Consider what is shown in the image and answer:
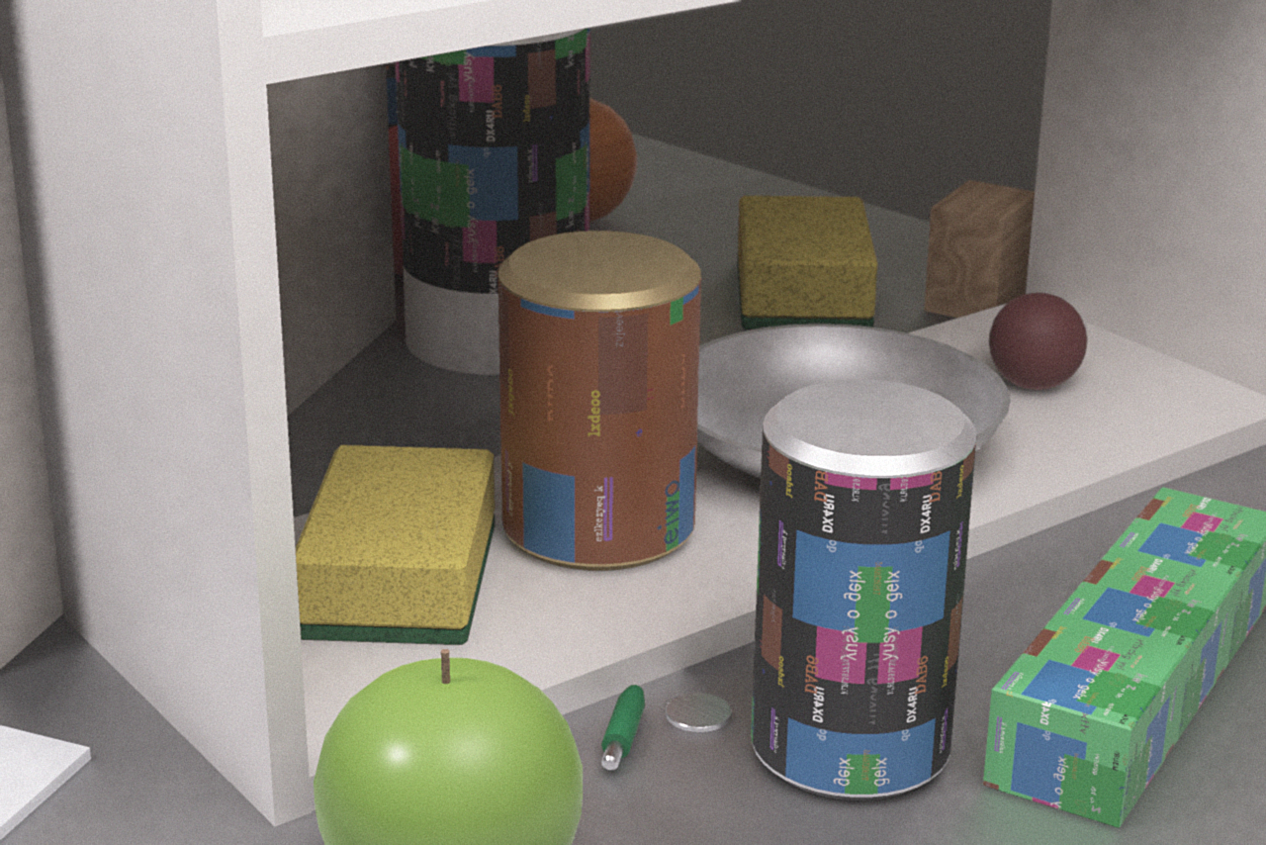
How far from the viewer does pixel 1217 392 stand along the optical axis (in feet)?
3.174

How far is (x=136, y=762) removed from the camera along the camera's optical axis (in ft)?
2.353

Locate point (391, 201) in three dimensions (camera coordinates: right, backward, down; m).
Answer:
(-0.119, -1.079, -0.109)

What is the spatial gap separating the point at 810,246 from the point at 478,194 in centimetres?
18.1

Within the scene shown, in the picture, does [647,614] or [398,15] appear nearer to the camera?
[398,15]

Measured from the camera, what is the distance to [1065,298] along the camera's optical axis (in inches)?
41.28

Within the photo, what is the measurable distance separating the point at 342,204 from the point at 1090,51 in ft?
1.141

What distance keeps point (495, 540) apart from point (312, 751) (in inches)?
6.07

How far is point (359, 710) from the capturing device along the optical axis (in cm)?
62.5

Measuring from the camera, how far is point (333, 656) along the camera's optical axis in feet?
2.475

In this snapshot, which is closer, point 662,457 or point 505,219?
point 662,457

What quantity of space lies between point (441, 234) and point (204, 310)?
0.362 metres

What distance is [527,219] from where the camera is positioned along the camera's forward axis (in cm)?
98.2

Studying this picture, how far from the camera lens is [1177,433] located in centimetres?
92.7

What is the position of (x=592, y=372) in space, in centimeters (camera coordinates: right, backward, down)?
(-1.4, -77.4, -1.8)

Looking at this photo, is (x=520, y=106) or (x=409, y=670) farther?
(x=520, y=106)

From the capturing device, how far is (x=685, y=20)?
5167mm
